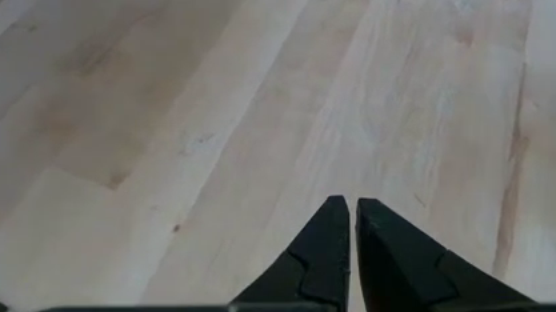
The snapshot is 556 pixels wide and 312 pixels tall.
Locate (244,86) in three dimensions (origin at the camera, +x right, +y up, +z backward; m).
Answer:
(-0.024, 0.051, -0.316)

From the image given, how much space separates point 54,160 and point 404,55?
263 millimetres

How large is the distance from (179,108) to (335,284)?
257mm

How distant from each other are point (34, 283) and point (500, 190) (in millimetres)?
293

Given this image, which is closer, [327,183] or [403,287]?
[403,287]

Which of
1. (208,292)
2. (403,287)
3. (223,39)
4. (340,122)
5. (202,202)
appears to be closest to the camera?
(403,287)

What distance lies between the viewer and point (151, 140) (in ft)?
0.96

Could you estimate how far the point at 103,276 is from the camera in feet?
0.82

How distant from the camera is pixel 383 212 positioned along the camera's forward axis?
3.70 inches

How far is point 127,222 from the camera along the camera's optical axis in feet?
0.87

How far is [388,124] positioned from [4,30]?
0.29 metres

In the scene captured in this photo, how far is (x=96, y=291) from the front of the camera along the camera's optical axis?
0.813 feet

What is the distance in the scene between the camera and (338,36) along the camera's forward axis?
34.3 centimetres

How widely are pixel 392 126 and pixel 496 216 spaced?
0.09 m

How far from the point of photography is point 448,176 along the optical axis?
0.951ft

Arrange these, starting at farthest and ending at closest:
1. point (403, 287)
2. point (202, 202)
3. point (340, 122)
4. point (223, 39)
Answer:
point (223, 39)
point (340, 122)
point (202, 202)
point (403, 287)

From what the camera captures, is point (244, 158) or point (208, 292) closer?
point (208, 292)

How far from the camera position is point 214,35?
336 mm

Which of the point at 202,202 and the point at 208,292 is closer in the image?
the point at 208,292

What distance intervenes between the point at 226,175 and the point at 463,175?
16.2 cm

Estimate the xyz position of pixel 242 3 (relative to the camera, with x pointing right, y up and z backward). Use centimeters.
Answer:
(-2.9, 12.6, -35.3)

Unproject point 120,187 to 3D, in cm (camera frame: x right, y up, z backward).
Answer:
(-9.7, -1.9, -27.6)

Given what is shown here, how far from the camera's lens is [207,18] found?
0.34 m
